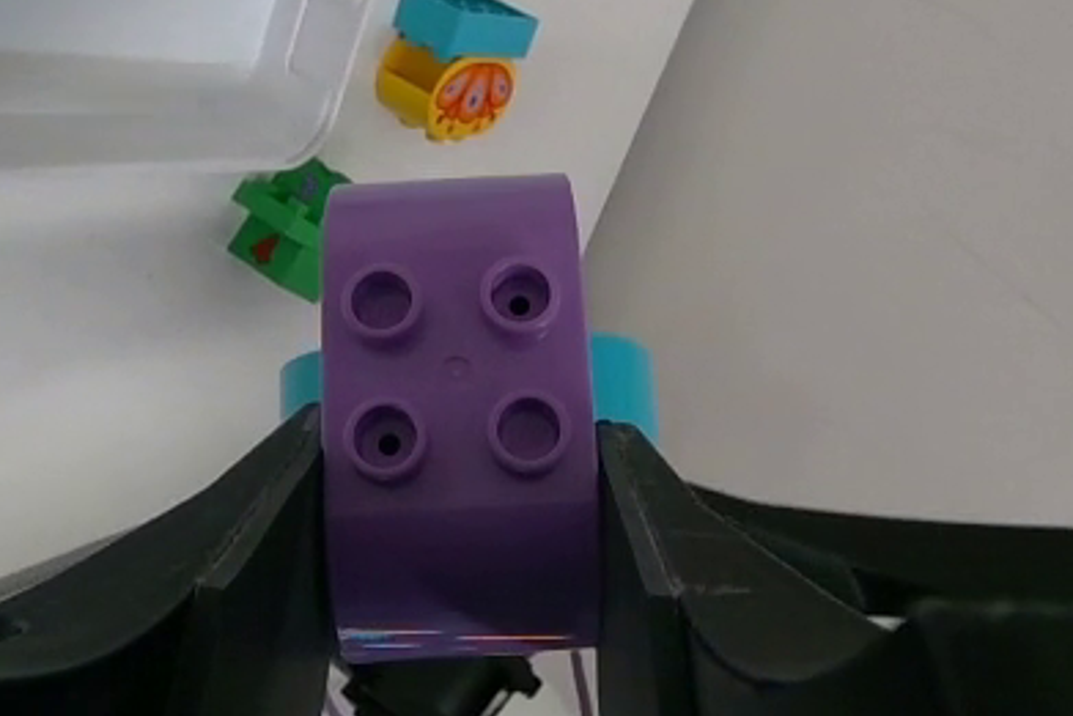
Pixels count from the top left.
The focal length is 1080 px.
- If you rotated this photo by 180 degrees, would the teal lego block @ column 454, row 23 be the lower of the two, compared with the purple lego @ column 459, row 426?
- Yes.
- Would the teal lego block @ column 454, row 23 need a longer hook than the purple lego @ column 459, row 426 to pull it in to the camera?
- Yes.
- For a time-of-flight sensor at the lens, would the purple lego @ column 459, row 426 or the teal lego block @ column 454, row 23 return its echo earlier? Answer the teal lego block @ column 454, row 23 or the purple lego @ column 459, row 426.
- The purple lego.
